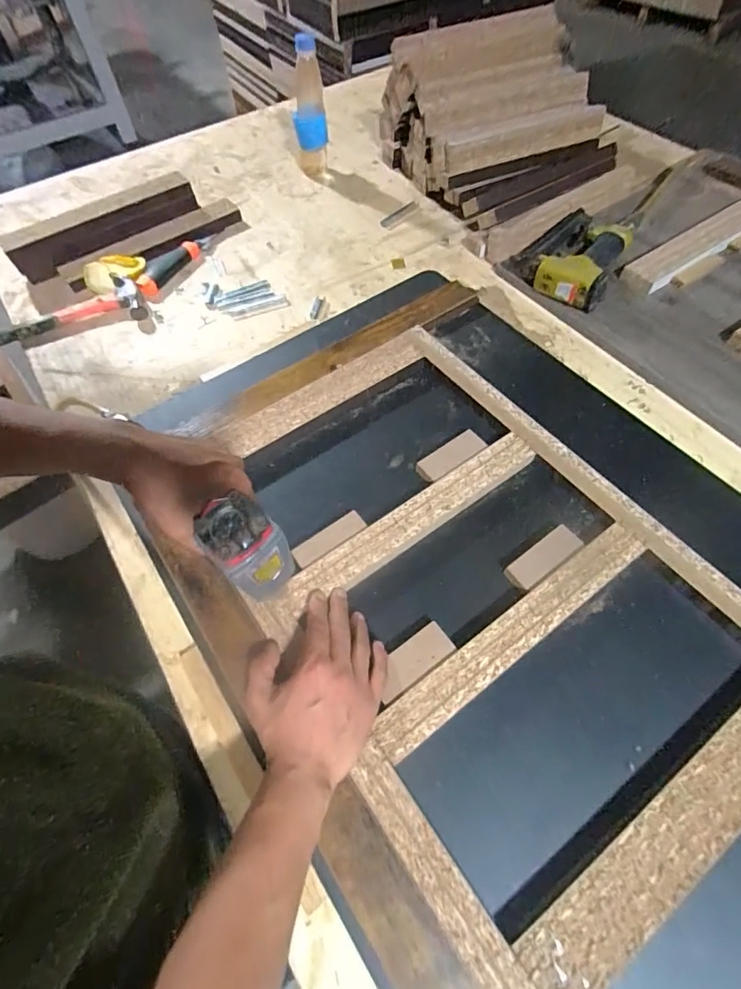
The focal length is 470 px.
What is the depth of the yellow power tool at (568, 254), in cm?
70.1
